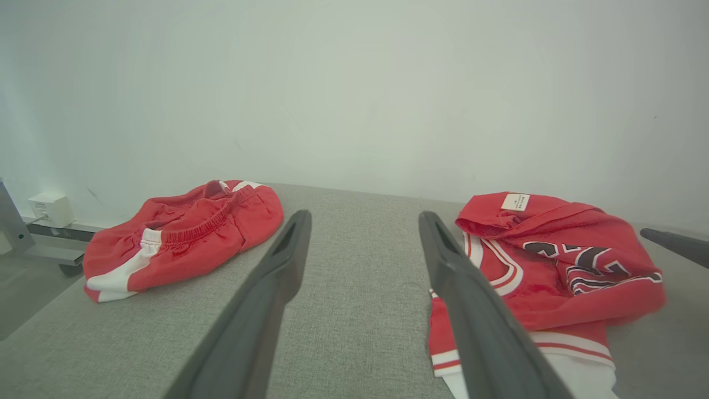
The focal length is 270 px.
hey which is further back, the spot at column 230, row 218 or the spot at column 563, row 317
The spot at column 230, row 218.
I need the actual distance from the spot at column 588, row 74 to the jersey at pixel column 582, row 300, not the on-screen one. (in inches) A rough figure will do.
22 inches.
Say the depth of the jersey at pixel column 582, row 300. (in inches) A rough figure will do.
9 inches.
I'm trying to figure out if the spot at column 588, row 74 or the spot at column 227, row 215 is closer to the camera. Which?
The spot at column 227, row 215.
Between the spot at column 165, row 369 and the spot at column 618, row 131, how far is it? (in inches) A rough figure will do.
35 inches.
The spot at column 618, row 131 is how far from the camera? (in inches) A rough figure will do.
23 inches.
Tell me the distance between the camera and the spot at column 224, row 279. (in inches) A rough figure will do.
11 inches.
